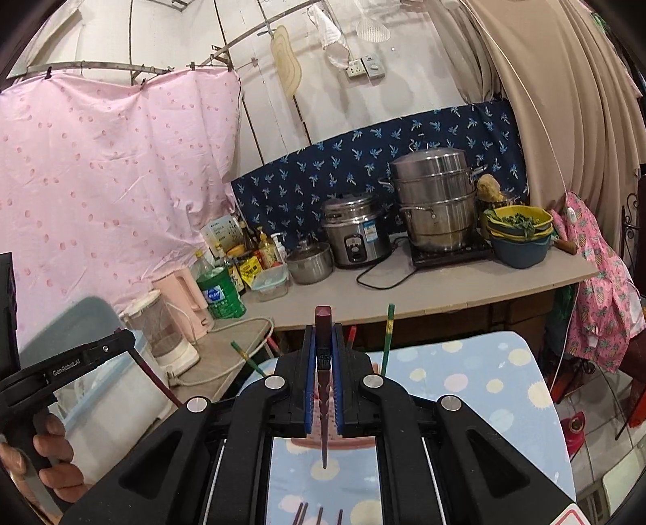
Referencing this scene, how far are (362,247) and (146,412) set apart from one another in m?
0.837

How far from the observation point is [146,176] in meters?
0.752

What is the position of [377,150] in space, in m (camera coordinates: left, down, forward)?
(-0.236, -0.488, 0.997)

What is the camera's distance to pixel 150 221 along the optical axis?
756 mm

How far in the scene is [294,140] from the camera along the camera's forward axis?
3.863 ft

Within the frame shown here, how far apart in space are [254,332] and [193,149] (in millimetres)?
854

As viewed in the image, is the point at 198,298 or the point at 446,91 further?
the point at 446,91

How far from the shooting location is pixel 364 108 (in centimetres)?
103.2

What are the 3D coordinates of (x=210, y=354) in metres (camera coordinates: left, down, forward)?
(0.325, 0.261, 0.636)

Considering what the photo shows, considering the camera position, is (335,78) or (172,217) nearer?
(172,217)

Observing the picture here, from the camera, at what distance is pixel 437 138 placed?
2.967 ft

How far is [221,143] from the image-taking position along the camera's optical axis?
109.7 centimetres

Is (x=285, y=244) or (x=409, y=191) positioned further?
(x=285, y=244)

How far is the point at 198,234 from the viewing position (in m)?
1.079

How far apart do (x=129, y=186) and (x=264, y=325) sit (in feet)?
2.283

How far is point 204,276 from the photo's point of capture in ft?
2.717

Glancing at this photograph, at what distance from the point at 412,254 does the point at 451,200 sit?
237mm
